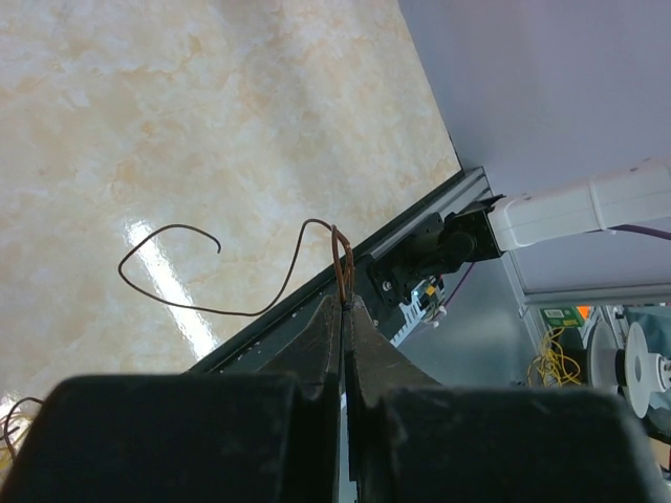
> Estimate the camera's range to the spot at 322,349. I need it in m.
0.093 m.
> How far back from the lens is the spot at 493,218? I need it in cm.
47.0 cm.
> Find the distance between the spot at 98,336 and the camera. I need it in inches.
12.6 in.
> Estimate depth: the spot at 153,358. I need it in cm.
34.5 cm.
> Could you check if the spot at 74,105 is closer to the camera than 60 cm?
Yep.
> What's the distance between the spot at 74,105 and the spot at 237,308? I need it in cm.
22.3 cm.
